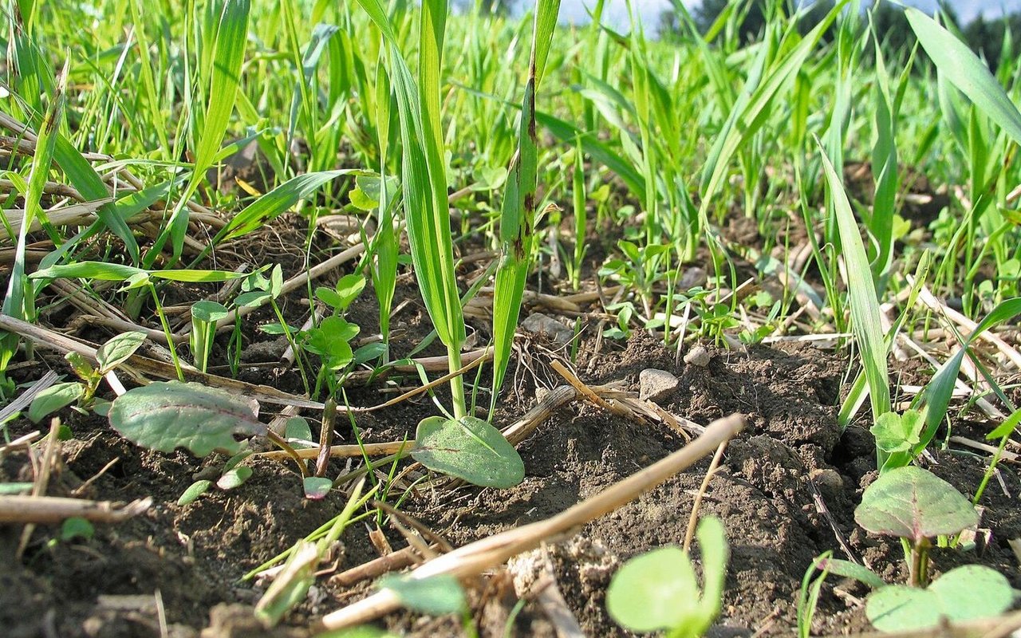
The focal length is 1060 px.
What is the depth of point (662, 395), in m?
0.339
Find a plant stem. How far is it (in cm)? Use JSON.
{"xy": [167, 332], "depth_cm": 29.7}
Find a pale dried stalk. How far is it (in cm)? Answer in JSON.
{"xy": [543, 528], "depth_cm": 21.5}
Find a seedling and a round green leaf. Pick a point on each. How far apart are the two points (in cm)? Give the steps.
Seedling: at (915, 513), depth: about 26.0 cm
Round green leaf: at (184, 418), depth: about 25.4 cm
Difference across the image: about 18.0 cm
Depth difference = 26.0 - 25.4 = 0.6 cm
Straight-line distance = sqrt(difference across the image^2 + depth difference^2) = sqrt(18.0^2 + 0.6^2) = 18.0 cm
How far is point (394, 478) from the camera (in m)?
0.290
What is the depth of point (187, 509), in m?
0.266
